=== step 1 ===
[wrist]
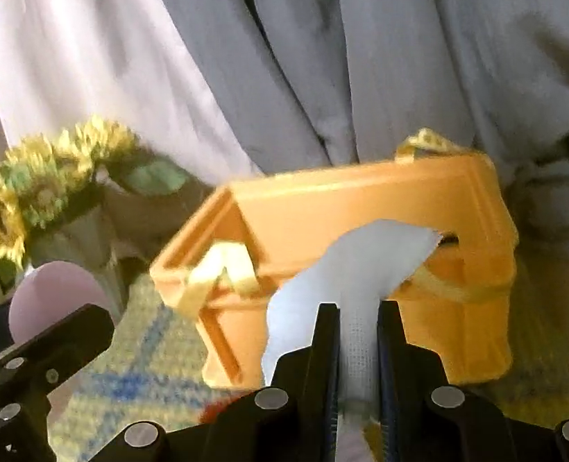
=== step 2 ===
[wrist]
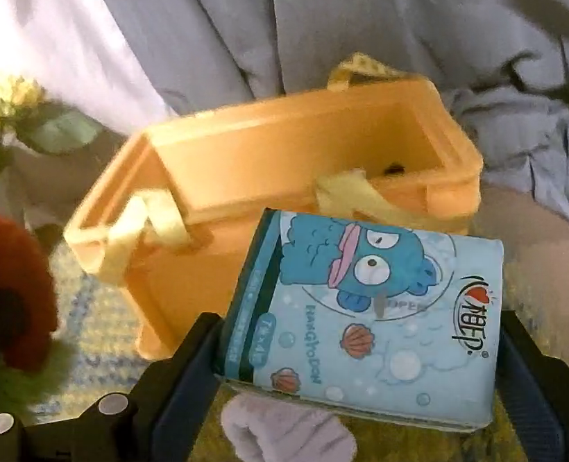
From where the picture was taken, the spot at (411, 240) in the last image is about 4.3 inches away.
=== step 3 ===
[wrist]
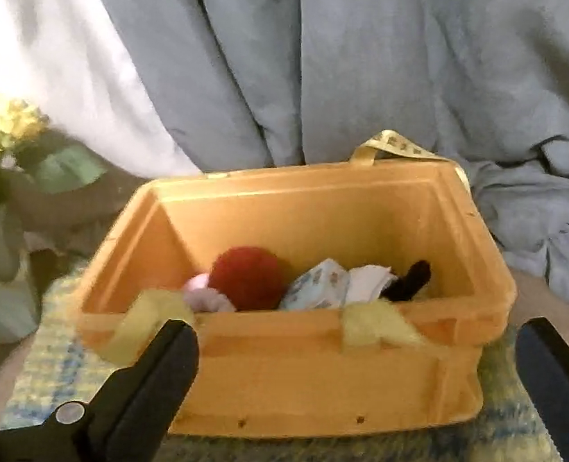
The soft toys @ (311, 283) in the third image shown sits 14.3 inches from the camera.
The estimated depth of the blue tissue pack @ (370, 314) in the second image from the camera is 4.0 inches.
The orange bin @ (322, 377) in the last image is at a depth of 11.0 inches.
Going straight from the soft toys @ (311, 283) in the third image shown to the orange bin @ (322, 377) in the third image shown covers 3.9 inches.
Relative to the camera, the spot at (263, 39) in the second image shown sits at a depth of 16.7 inches.
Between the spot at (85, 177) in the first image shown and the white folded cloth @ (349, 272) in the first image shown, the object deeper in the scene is the spot at (85, 177) in the first image shown.
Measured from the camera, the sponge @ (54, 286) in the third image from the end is 6.1 inches away.
